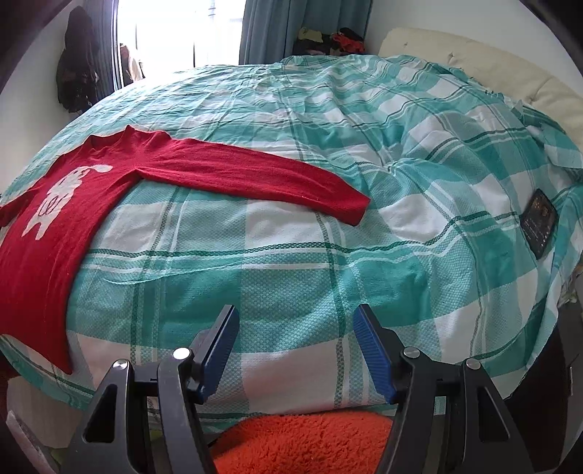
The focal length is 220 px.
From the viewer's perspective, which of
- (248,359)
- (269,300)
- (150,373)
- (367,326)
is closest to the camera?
(150,373)

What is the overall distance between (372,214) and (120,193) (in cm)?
34.6

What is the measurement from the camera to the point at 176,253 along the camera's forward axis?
0.197 metres

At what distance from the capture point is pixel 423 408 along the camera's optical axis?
0.046 m

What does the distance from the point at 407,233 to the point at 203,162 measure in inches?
11.67

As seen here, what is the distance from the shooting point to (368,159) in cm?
35.2

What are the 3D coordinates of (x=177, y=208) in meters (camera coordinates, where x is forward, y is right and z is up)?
(0.236, -0.138, 0.050)

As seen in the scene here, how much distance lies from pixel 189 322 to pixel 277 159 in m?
0.245

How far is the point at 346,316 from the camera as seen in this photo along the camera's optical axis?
166 mm

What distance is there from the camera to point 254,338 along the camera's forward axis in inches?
6.31

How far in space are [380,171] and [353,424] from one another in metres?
0.333

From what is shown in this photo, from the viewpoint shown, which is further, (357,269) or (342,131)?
(342,131)

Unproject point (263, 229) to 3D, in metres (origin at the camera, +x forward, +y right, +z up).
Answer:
(0.226, -0.032, 0.022)

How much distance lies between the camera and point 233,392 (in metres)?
0.141

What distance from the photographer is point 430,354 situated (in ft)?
0.502

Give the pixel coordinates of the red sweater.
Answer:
[54,226]

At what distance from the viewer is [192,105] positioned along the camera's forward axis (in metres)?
0.493
